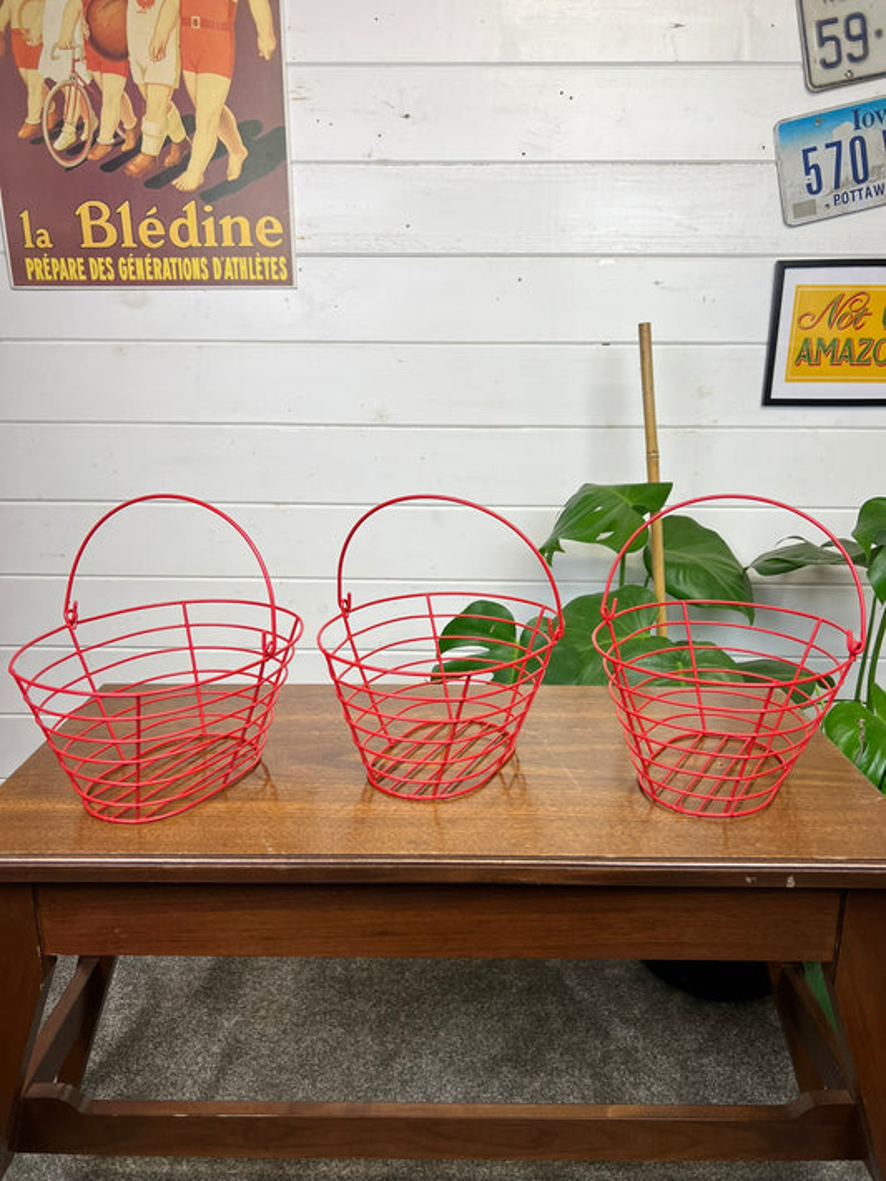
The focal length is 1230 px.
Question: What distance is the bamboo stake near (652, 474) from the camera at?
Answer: 1.59 metres

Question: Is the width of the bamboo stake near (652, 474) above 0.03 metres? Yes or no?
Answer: No

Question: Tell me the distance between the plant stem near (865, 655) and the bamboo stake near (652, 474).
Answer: 0.36 metres

